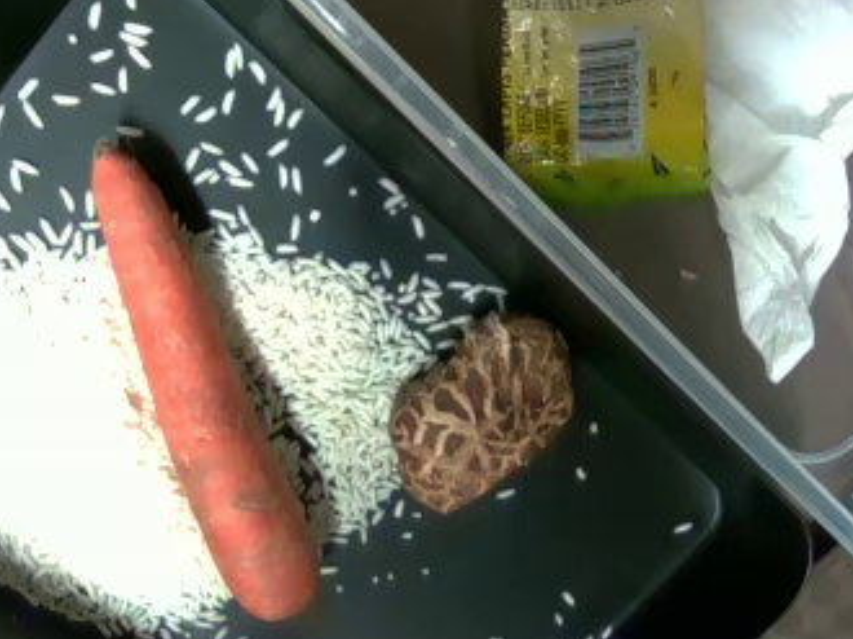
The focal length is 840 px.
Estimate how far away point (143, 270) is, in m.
0.21
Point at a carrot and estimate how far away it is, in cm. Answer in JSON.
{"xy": [244, 503], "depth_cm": 22.9}
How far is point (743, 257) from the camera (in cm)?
24.7
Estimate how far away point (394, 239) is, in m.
0.24
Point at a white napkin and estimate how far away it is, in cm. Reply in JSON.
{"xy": [812, 34], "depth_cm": 21.8}
